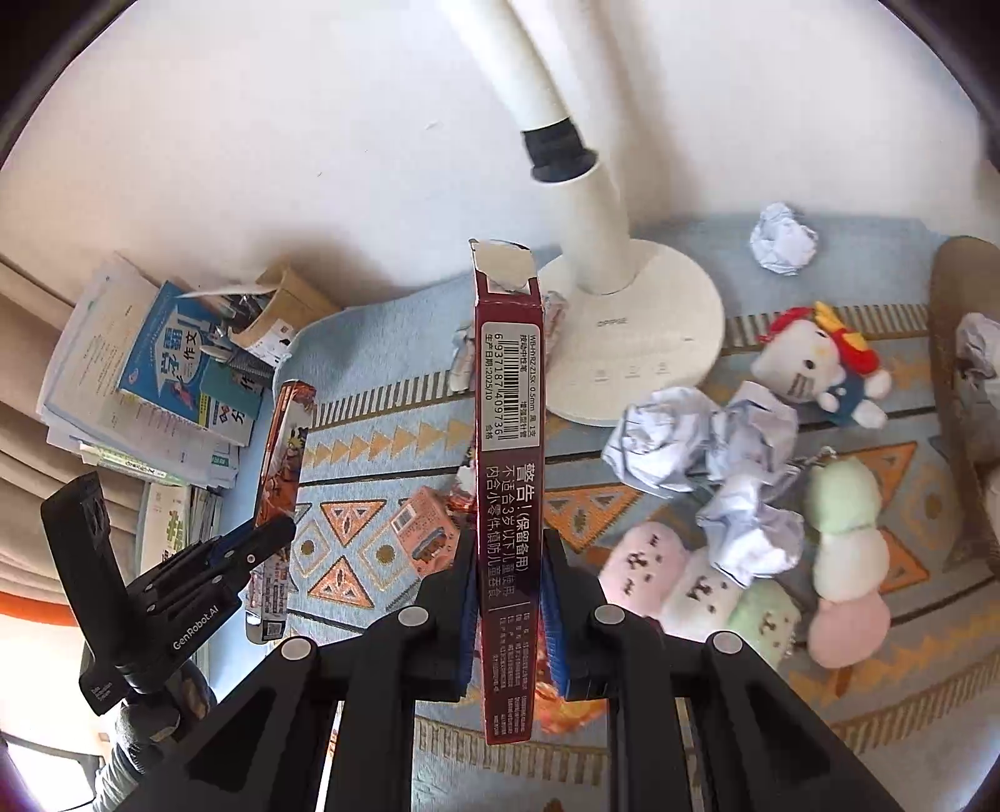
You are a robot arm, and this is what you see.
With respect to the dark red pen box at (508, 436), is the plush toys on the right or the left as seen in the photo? right
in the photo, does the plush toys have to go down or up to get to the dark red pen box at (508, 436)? up
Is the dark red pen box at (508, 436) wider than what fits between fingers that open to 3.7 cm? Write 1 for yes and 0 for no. 0
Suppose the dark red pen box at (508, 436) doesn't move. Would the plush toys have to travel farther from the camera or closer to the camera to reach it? closer
